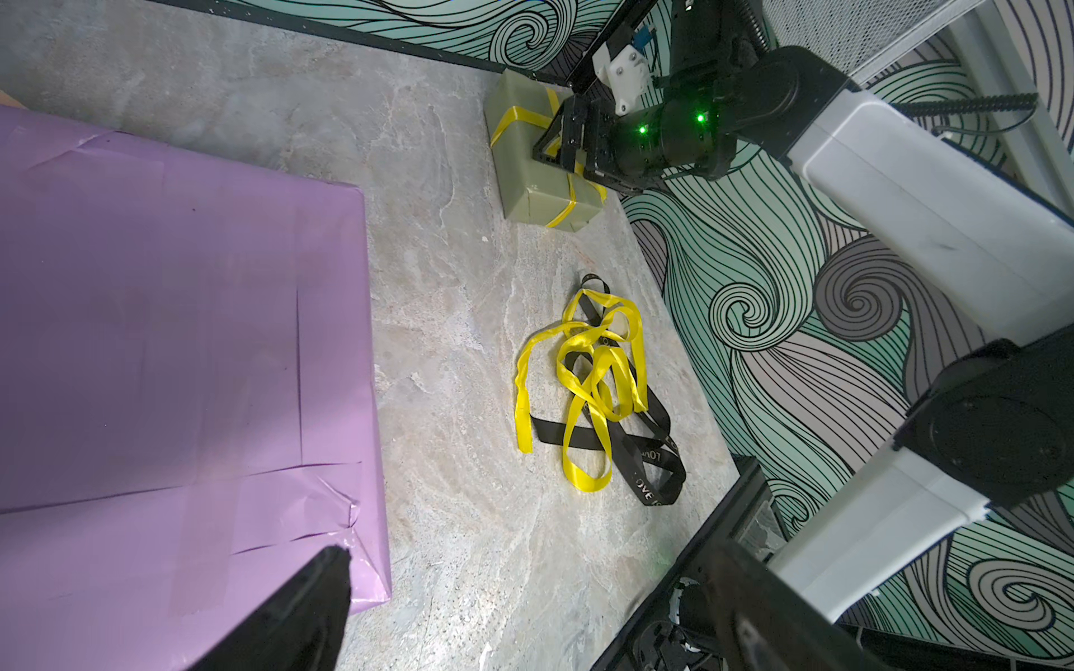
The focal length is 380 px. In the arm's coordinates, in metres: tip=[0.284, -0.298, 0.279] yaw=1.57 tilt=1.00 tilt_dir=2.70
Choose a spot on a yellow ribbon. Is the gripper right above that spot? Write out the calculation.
Yellow ribbon: pixel (590, 390)
Where the gripper would land: (386, 532)
Gap right in the picture ≈ 0.260 m
Gap up in the picture ≈ 0.142 m
Picture right, in the arm's axes = (cos(yaw), sin(yaw)) = (cos(1.57), sin(1.57)) = (0.001, 1.000)
Picture up, in the arm's axes = (-sin(yaw), cos(yaw)) = (-1.000, 0.001)
Move = gap right * picture right + gap up * picture up = 0.260 * (0.001, 1.000) + 0.142 * (-1.000, 0.001) = (-0.142, 0.260) m
Goal = tip + move = (0.284, -0.298) + (-0.142, 0.260) = (0.142, -0.038) m
Distance to move = sqrt((-0.142)^2 + 0.260^2) = 0.296 m
Lined up (within 0.02 m)? 0.296 >= 0.02, so no
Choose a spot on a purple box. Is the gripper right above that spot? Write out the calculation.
Purple box: pixel (192, 445)
Where the gripper would land: (386, 532)
Gap right in the picture ≈ -0.091 m
Gap up in the picture ≈ 0.036 m
Picture right, in the arm's axes = (cos(yaw), sin(yaw)) = (cos(1.57), sin(1.57)) = (0.001, 1.000)
Picture up, in the arm's axes = (-sin(yaw), cos(yaw)) = (-1.000, 0.001)
Move = gap right * picture right + gap up * picture up = -0.091 * (0.001, 1.000) + 0.036 * (-1.000, 0.001) = (-0.036, -0.091) m
Goal = tip + move = (0.284, -0.298) + (-0.036, -0.091) = (0.248, -0.389) m
Distance to move = sqrt((-0.036)^2 + (-0.091)^2) = 0.098 m
Lined up (within 0.02 m)? 0.098 >= 0.02, so no
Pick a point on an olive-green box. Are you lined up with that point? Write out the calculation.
Olive-green box: pixel (535, 189)
Where the gripper would land: (386, 532)
Gap right in the picture ≈ 0.143 m
Gap up in the picture ≈ 0.349 m
Picture right, in the arm's axes = (cos(yaw), sin(yaw)) = (cos(1.57), sin(1.57)) = (0.001, 1.000)
Picture up, in the arm's axes = (-sin(yaw), cos(yaw)) = (-1.000, 0.001)
Move = gap right * picture right + gap up * picture up = 0.143 * (0.001, 1.000) + 0.349 * (-1.000, 0.001) = (-0.349, 0.143) m
Goal = tip + move = (0.284, -0.298) + (-0.349, 0.143) = (-0.065, -0.155) m
Distance to move = sqrt((-0.349)^2 + 0.143^2) = 0.377 m
Lined up (within 0.02 m)? 0.377 >= 0.02, so no
